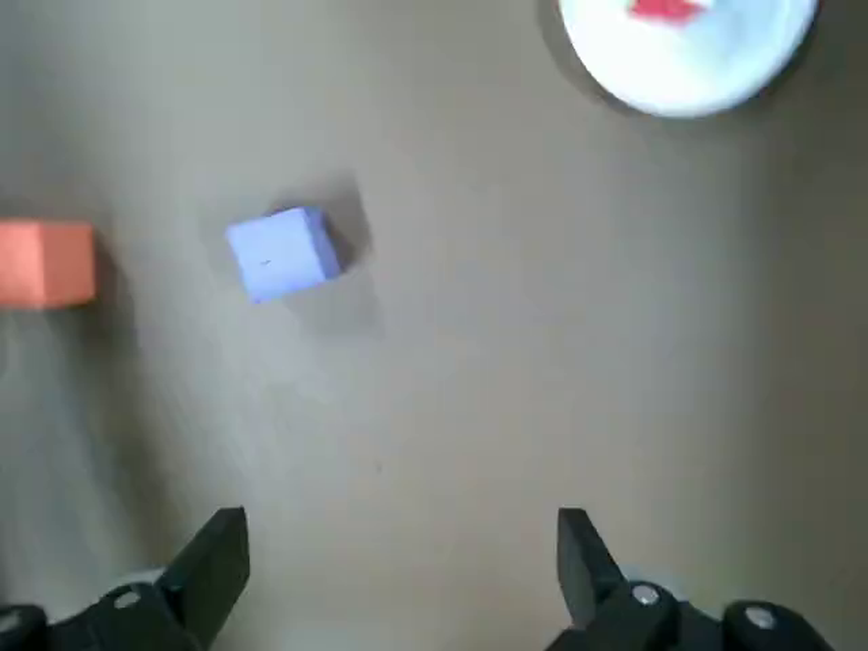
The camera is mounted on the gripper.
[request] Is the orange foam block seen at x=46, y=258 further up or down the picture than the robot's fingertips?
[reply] The orange foam block seen at x=46, y=258 is further up in the picture.
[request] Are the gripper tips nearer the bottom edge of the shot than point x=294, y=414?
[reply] Yes.
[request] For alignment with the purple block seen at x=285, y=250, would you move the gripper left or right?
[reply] Left for the purple block seen at x=285, y=250.
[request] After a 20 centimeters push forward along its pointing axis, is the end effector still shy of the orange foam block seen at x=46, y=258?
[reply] Yes
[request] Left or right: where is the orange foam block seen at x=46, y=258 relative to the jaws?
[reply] Easy: left.
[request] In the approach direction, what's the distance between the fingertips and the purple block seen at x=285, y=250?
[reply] Roughly 23.5 centimeters.
